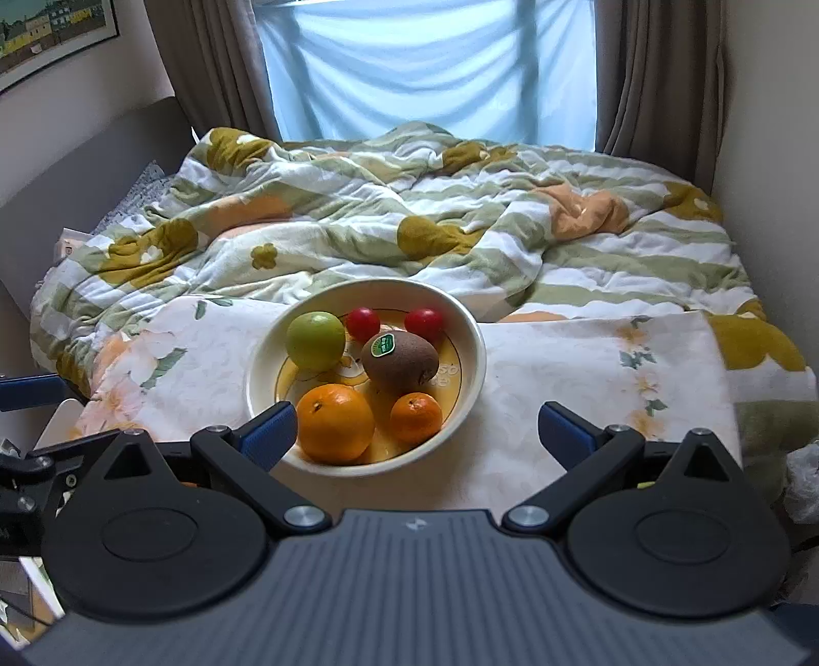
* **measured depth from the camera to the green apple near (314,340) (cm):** 30
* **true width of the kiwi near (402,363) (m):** 0.06
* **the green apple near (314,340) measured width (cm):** 5
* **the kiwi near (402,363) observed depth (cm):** 27
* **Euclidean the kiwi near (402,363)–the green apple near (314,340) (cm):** 8
